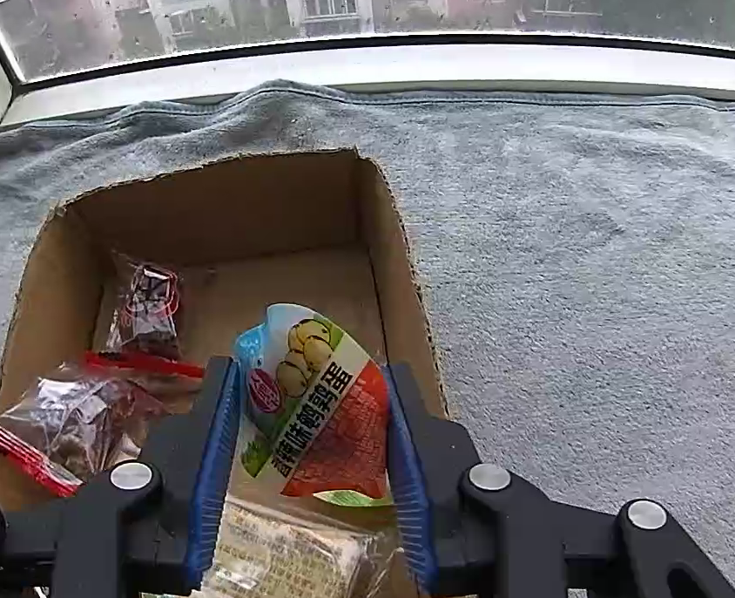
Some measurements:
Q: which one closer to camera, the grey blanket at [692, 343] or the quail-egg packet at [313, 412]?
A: the quail-egg packet
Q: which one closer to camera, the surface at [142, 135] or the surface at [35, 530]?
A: the surface at [35, 530]
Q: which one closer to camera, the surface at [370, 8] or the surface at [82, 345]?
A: the surface at [82, 345]
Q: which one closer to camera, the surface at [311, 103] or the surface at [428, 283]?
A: the surface at [428, 283]
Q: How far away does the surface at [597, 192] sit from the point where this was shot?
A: 30.9 cm
